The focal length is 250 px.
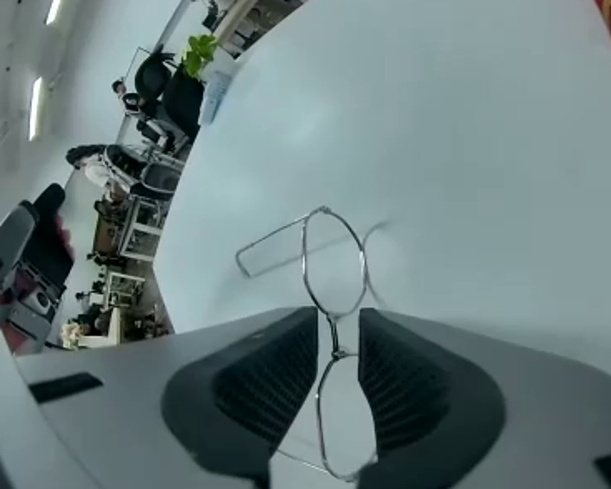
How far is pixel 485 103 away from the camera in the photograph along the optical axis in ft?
0.332

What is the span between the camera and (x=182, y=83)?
0.972m

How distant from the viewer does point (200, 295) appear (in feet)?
1.117

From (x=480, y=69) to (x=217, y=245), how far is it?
13.03 inches

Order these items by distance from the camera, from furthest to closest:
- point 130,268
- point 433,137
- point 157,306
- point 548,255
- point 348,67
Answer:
point 130,268 > point 157,306 > point 348,67 > point 433,137 > point 548,255

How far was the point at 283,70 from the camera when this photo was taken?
309mm

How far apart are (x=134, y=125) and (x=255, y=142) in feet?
19.265

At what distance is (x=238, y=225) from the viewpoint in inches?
11.57

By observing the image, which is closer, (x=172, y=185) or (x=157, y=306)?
(x=172, y=185)

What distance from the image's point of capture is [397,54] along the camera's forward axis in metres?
0.155

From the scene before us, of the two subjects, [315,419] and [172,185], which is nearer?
[315,419]

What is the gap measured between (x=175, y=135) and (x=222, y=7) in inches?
103.51

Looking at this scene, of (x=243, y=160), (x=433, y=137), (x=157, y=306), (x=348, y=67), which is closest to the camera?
(x=433, y=137)

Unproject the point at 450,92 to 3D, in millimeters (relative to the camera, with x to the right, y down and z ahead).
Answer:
(87, -90, 119)

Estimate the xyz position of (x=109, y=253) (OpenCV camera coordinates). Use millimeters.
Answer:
(-4099, 363, 4798)

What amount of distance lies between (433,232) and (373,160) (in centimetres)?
6.7

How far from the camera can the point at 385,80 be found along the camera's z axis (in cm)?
16.1

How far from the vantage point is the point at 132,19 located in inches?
112.87

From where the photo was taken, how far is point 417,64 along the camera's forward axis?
0.456 ft

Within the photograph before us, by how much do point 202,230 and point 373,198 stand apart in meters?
0.313

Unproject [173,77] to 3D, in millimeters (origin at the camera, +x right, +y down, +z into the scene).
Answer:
(-615, -706, 919)

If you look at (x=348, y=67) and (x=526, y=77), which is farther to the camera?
(x=348, y=67)

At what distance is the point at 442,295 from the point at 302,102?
23.7 centimetres
